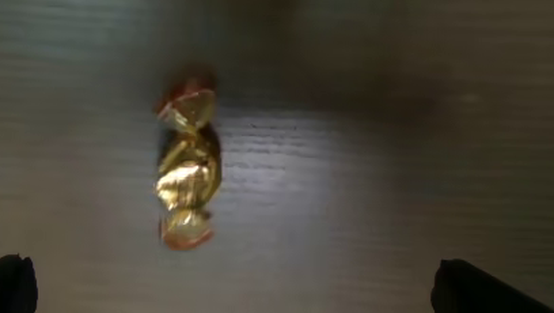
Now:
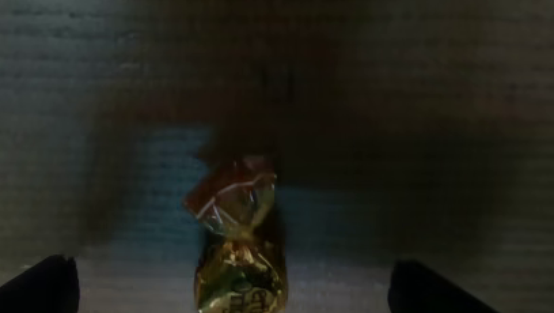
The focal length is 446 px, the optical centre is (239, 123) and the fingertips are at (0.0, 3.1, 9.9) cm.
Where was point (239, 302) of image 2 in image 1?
[186, 177]
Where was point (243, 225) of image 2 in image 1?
[190, 125]
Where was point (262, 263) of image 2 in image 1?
[202, 151]
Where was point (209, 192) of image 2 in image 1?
[168, 101]
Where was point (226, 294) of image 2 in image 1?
[178, 169]
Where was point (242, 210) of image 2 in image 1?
[189, 114]
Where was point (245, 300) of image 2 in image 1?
[190, 175]
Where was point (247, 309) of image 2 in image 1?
[192, 182]
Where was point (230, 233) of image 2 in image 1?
[181, 129]
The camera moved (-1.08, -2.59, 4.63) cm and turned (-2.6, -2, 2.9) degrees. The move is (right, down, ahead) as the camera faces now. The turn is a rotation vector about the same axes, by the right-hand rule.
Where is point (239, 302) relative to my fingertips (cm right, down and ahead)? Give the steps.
In image 1: (186, 177)
Lens distortion: small
Without the rotation = (186, 177) rotated by (2.6, 2, -2.9) degrees = (204, 159)
Disparity in y = 159 - 302 = -143 px
Pixels from centre = 159 - 123 = 36 px
Depth = (focal length * move down - pixels from centre * move ahead) / disparity = (446 * (-2.59) - 36 * 4.63) / (-143) = (-1155.14 - 166.68) / (-143) = -1321.82 / (-143) = 9.2 cm
Right of the camera = (x - centre x) * depth / focal length = (239 - 239) * 9.2 / 446 = 0.0 cm
Down from the camera = (y - centre y) * depth / focal length = (302 - 123) * 9.2 / 446 = 3.7 cm
From the fingertips = (right, down, depth) - fingertips = (0.0, 3.7, 9.2) - (0.0, 3.1, 9.9) = (0.0, 0.6, -0.7) cm
Between the fingers? yes
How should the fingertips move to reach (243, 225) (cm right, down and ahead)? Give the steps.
In image 1: (190, 125)
Lens distortion: small
Without the rotation = (190, 125) rotated by (2.6, 2, -2.9) degrees = (205, 107)
Disparity in y = 107 - 225 = -118 px
Pixels from centre = 107 - 123 = -16 px
Depth = (focal length * move down - pixels from centre * move ahead) / disparity = (446 * (-2.59) - (-16) * 4.63) / (-118) = (-1155.14 - (-74.08)) / (-118) = -1081.06 / (-118) = 9.2 cm
Right of the camera = (x - centre x) * depth / focal length = (243 - 239) * 9.2 / 446 = 0.1 cm
Down from the camera = (y - centre y) * depth / focal length = (225 - 123) * 9.2 / 446 = 2.1 cm
From the fingertips = (right, down, depth) - fingertips = (0.1, 2.1, 9.2) - (0.0, 3.1, 9.9) = (0.1, -1.0, -0.7) cm
Between the fingers? maybe
